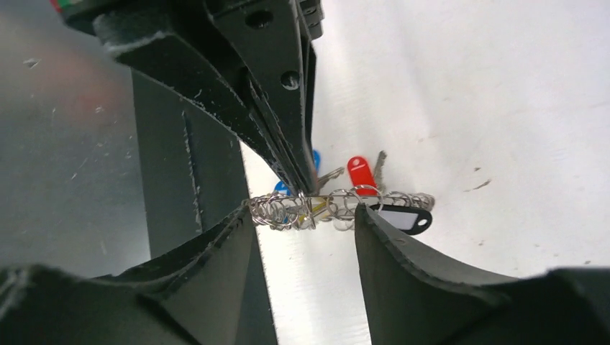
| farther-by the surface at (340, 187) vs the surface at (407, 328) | 24.6 centimeters |
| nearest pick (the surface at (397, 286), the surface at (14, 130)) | the surface at (397, 286) |
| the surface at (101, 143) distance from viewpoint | 38.3 centimeters |
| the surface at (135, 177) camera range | 36.6 centimeters |
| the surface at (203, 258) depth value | 8.4 centimeters |
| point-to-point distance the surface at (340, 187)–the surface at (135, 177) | 24.2 centimeters |
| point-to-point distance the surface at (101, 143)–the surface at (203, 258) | 38.0 centimeters |
